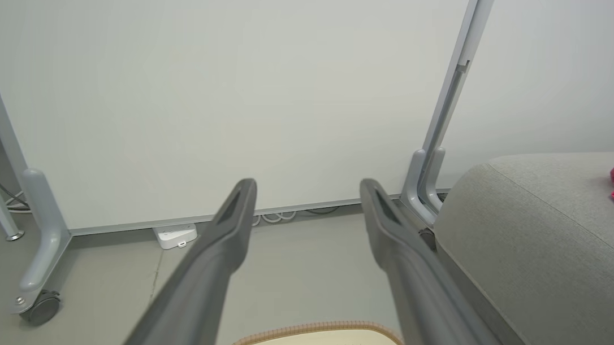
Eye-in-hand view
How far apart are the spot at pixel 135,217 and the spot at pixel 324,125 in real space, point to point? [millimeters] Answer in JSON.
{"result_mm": 511}
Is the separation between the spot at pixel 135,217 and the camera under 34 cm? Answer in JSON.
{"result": false}
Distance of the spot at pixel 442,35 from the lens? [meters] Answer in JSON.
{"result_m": 0.651}
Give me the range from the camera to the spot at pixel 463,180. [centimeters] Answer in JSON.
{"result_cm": 61.2}
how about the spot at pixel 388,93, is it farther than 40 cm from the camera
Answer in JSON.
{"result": true}
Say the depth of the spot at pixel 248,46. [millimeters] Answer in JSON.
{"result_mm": 549}
